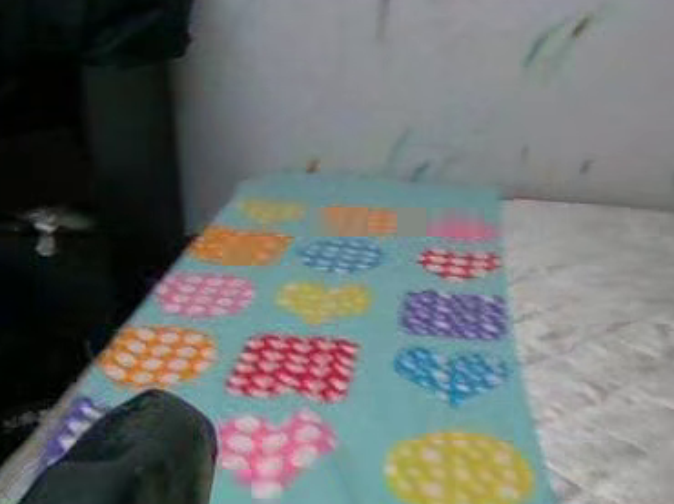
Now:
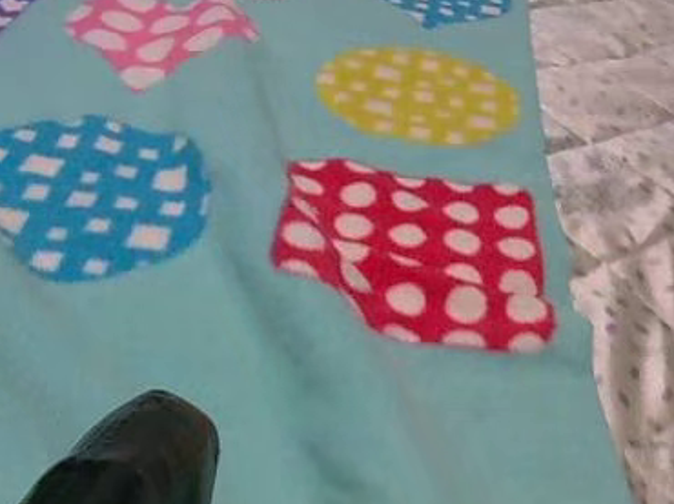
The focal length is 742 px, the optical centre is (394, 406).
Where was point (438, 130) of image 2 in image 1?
[477, 503]
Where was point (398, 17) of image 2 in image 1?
[429, 400]
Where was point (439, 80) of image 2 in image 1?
[470, 456]
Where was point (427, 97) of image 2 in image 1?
[464, 474]
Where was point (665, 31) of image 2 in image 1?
[626, 371]
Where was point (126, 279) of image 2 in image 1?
out of view
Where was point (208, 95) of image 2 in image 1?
[314, 501]
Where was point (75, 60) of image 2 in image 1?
[219, 486]
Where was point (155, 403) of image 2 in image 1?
on the gripper
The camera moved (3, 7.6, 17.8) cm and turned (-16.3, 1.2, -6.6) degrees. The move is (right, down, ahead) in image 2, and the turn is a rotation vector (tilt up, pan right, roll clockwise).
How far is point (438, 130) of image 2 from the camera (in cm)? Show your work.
Match in image 1: (477, 503)
Lens distortion: small
With the camera's turn undone = (477, 503) rotated by (16.3, -1.2, 6.6) degrees = (462, 299)
Shift in y = 299 - 130 = 169 px
Pixels from centre = 299 - 406 = -107 px
Depth = (focal length * move down - pixels from centre * move ahead) / shift = (742 * 7.6 - (-107) * 17.8) / 169 = (5639.2 - (-1904.6)) / 169 = 7543.8 / 169 = 44.6 cm
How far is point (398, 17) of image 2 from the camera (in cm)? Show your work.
Match in image 1: (429, 400)
Lens distortion: small
With the camera's turn undone = (429, 400) rotated by (16.3, -1.2, 6.6) degrees = (428, 187)
Shift in y = 187 - 17 = 170 px
Pixels from centre = 187 - 406 = -219 px
Depth = (focal length * move down - pixels from centre * move ahead) / shift = (742 * 7.6 - (-219) * 17.8) / 170 = (5639.2 - (-3898.2)) / 170 = 9537.4 / 170 = 56.1 cm
